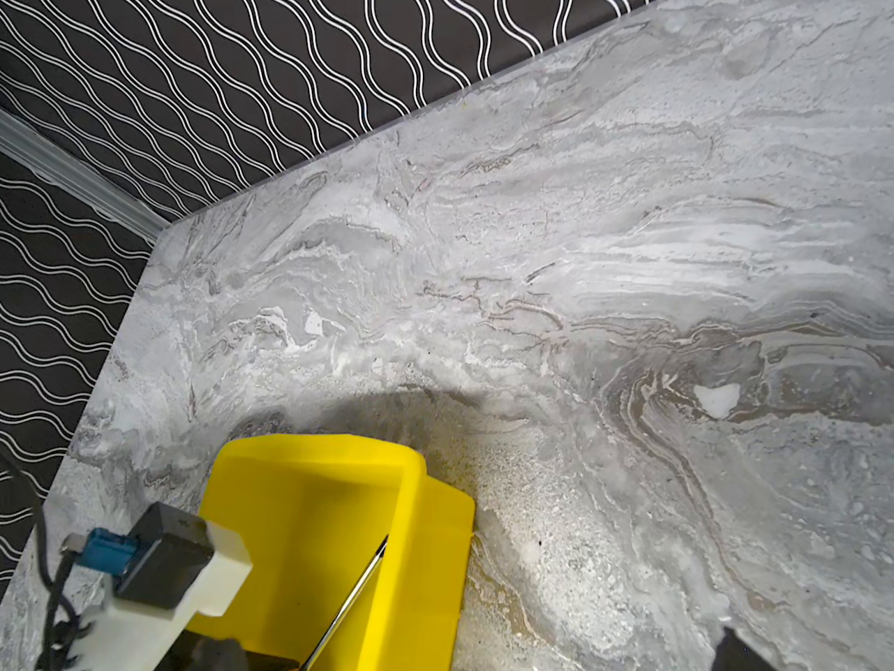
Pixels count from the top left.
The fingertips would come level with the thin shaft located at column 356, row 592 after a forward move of 15.9 cm.
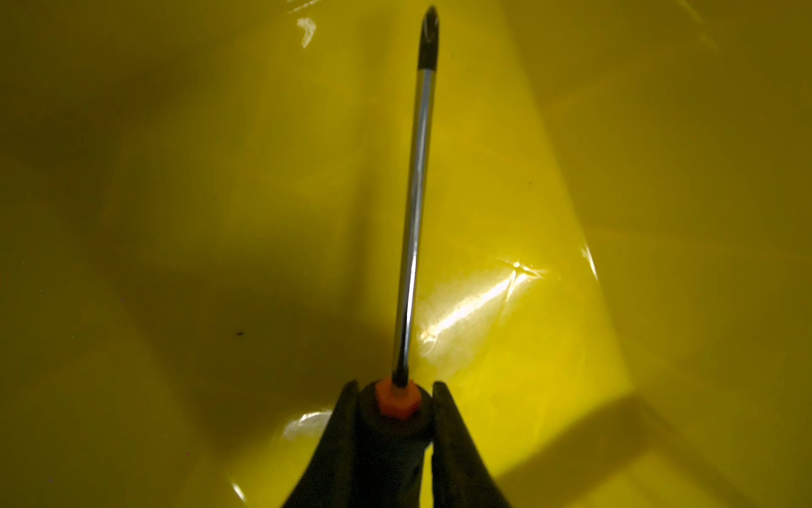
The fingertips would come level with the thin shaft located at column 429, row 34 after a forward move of 2.9 cm.
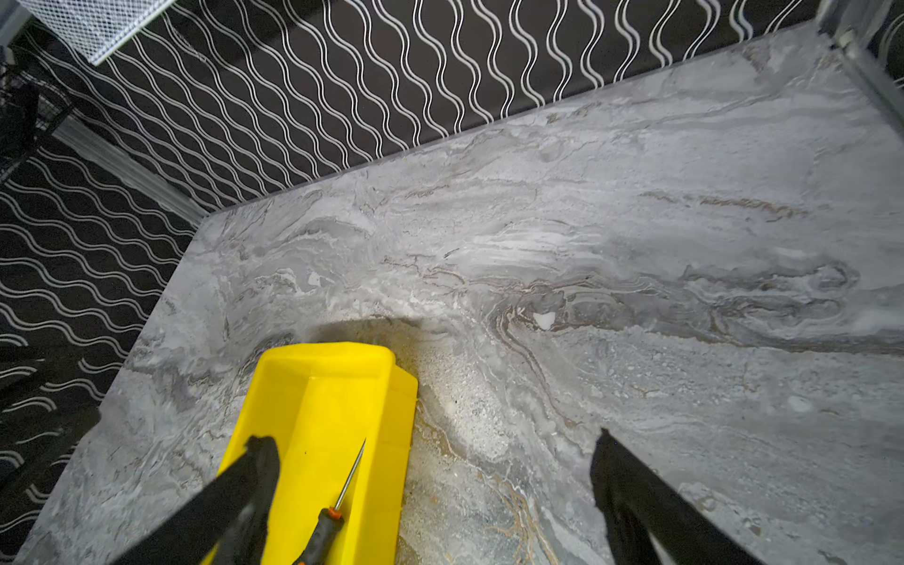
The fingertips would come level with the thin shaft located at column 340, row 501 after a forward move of 12.6 cm.
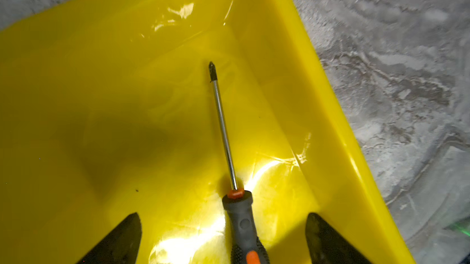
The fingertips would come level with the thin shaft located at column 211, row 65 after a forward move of 9.9 cm.
